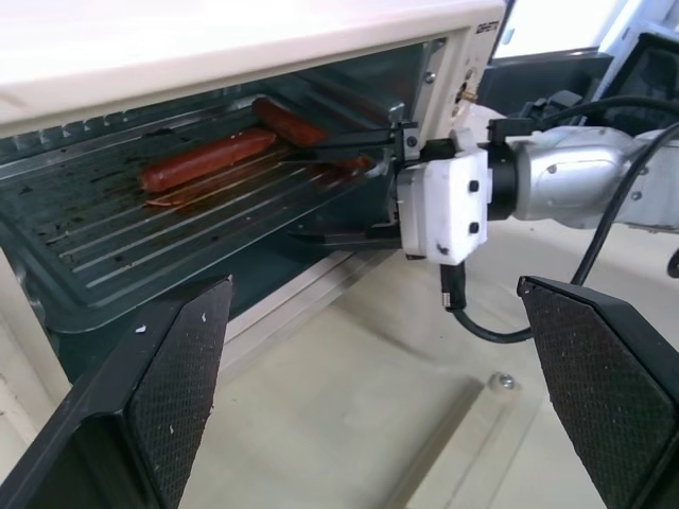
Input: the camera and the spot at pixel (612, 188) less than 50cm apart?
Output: yes
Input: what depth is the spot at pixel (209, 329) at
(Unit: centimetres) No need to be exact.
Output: 9
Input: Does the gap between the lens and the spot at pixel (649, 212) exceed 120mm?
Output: yes
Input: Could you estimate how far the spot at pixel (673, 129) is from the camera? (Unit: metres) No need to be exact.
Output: 0.22
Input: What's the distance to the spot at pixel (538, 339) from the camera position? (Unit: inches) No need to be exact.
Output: 4
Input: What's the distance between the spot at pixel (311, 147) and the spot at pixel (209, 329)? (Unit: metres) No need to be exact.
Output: 0.22
